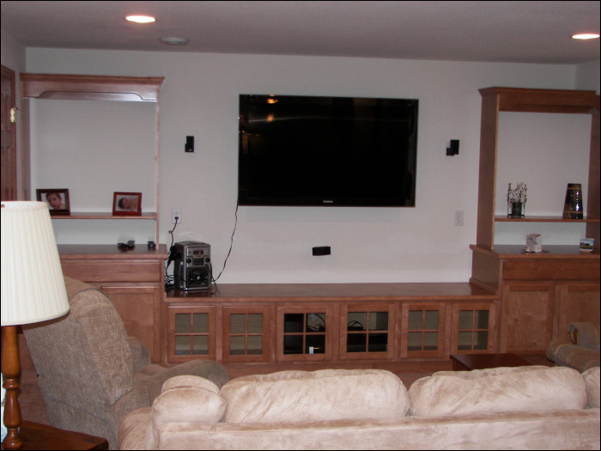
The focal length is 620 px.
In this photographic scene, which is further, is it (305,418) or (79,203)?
(79,203)

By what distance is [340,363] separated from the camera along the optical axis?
14.9 feet

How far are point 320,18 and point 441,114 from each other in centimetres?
191

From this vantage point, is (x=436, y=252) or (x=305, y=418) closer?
(x=305, y=418)

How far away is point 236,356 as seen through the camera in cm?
443

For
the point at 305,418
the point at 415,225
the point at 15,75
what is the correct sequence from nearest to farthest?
1. the point at 305,418
2. the point at 15,75
3. the point at 415,225

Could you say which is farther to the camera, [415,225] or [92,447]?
[415,225]

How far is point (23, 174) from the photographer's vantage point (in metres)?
4.25

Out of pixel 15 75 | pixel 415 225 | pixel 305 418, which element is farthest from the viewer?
pixel 415 225

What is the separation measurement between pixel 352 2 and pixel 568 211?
2.85 metres

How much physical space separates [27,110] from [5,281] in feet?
9.57

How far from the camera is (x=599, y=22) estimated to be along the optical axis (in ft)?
10.8

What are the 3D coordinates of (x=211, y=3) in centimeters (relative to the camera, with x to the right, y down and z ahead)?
(-43, -108, 305)

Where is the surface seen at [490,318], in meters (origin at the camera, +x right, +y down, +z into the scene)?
(1.42, 0.69, 4.64)

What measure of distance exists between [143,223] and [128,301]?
70 cm

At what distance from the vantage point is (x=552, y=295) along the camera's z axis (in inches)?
184

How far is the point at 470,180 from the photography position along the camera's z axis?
5020mm

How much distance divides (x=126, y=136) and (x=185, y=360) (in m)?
1.73

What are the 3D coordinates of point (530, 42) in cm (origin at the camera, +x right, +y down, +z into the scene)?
(147, -117, 398)

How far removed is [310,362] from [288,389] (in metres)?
2.59

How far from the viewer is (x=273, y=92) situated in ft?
15.6

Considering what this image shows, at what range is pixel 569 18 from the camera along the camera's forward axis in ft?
10.6

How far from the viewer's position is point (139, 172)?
4.71 m
